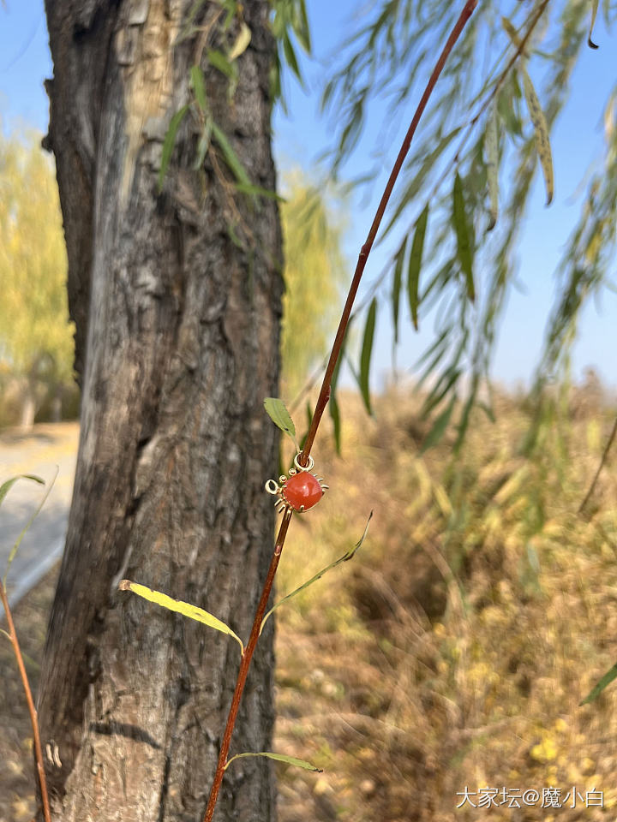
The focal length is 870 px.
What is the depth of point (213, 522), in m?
0.562
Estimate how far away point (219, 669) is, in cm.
54.6
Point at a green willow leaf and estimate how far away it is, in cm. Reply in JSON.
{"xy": [540, 133], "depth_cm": 39.5}
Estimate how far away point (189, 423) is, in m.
0.562
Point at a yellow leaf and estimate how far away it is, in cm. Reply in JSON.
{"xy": [179, 608], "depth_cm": 33.2}
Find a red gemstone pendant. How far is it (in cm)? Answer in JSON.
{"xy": [297, 488], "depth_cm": 28.8}
